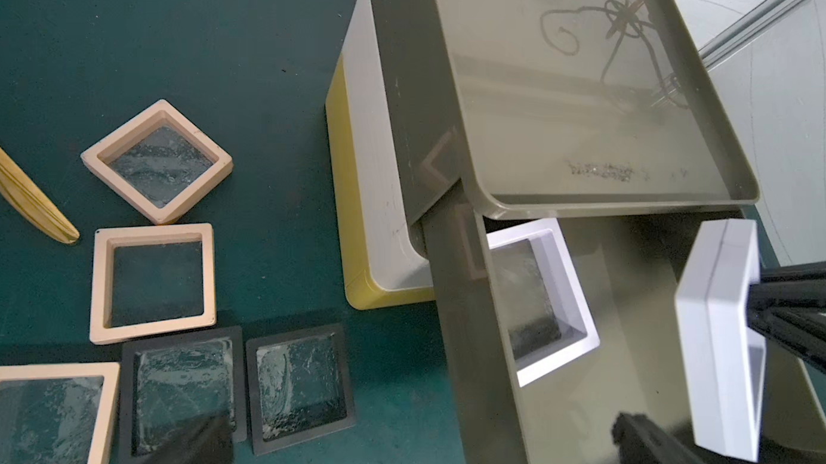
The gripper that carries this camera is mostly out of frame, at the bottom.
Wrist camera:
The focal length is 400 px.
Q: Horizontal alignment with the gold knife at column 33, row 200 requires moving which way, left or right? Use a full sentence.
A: In the photo, the gold knife at column 33, row 200 is found to the left of the gripper.
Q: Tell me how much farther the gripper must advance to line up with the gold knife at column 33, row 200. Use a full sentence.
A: Ignoring sideways offset, the gold knife at column 33, row 200 is ahead of the fingertips along the tool axis by 0.179 meters.
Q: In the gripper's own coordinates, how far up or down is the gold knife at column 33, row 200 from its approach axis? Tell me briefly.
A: Shift 0.023 meters down.
